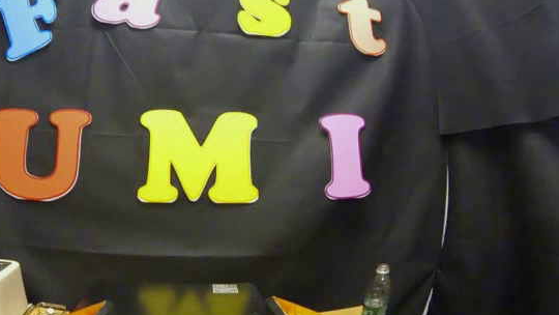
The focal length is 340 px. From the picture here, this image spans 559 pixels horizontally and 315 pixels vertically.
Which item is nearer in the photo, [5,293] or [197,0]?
[5,293]

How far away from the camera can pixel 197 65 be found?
0.862 meters

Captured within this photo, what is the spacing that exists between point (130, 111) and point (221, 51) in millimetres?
321

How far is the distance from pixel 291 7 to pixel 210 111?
0.477 metres

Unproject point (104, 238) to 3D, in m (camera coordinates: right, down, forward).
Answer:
(-0.425, 0.234, 0.711)

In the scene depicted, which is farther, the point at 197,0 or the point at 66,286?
the point at 197,0

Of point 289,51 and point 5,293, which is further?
point 289,51

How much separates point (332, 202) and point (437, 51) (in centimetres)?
72.2

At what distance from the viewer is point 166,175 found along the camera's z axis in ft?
2.581

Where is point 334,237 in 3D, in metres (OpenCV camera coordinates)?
(0.165, 0.252, 0.906)

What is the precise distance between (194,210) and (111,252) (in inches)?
9.64

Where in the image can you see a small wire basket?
(45,314)

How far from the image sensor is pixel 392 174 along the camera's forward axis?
99.0cm

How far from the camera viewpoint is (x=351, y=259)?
0.923m

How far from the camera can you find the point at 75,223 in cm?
69.1

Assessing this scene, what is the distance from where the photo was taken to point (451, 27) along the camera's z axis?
1.041 m

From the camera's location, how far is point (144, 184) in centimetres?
76.6

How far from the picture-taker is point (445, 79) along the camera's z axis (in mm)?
1028
